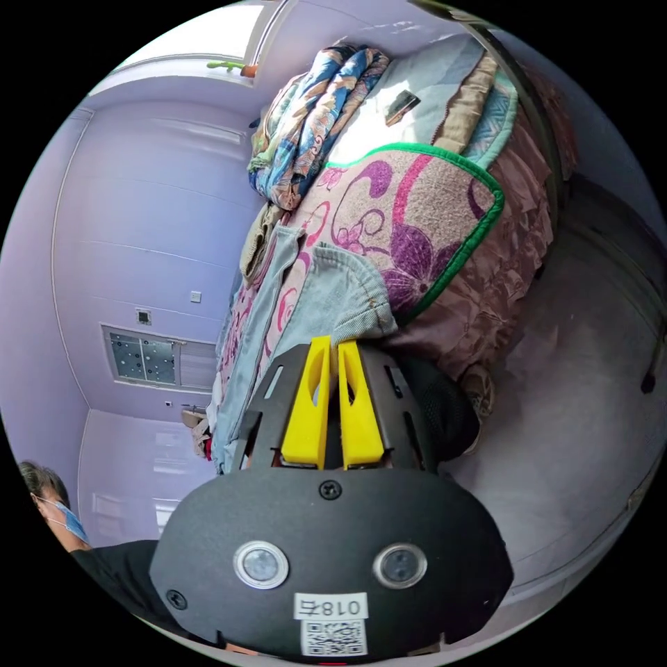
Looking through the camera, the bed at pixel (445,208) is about 0.19 meters away.
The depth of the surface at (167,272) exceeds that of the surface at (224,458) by 0.64 meters.
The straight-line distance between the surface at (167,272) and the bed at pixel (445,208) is 2.13 meters.
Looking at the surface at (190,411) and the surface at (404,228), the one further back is the surface at (190,411).
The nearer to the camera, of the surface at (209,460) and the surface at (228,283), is the surface at (228,283).
